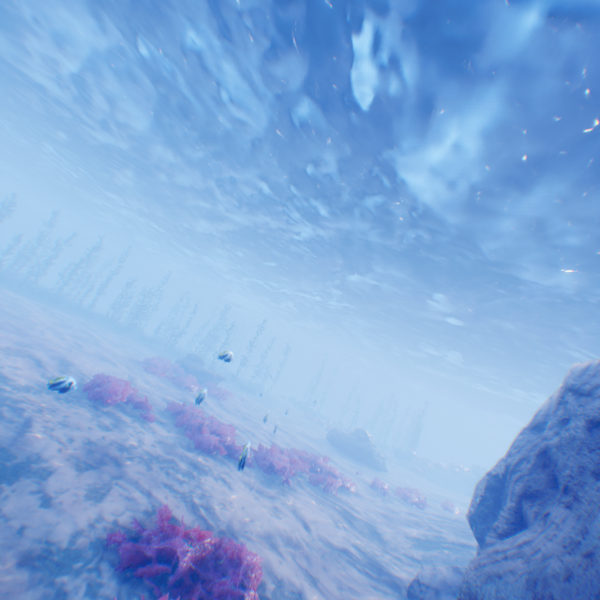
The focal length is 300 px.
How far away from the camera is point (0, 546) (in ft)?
14.3

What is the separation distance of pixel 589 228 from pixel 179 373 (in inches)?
963

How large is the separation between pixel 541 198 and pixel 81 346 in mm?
22399

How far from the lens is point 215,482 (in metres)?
8.34

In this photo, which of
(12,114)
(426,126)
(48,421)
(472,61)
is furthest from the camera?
(12,114)

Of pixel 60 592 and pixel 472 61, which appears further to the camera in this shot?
pixel 472 61

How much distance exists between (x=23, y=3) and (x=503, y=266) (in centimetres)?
2484

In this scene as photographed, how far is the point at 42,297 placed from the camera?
92.6 feet

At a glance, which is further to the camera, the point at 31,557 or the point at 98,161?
the point at 98,161

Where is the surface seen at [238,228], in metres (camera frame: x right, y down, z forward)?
(-5.28, -6.17, 25.80)

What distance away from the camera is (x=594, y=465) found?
4.64 m

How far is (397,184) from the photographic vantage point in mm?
13016

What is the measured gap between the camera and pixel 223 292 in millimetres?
61094

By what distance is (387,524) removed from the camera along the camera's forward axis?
36.5 ft

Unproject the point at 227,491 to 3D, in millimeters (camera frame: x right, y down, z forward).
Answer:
(-1972, 5202, 8141)

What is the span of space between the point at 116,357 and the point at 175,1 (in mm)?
17182

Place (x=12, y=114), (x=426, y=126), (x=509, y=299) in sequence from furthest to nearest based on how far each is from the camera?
(x=12, y=114), (x=509, y=299), (x=426, y=126)

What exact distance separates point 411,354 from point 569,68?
3597cm

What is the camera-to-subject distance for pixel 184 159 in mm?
19219

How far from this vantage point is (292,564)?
634 centimetres

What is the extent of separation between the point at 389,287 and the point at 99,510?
69.4 ft

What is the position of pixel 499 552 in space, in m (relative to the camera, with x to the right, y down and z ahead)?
(3.15, 3.99, 4.74)

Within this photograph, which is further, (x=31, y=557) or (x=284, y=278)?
(x=284, y=278)
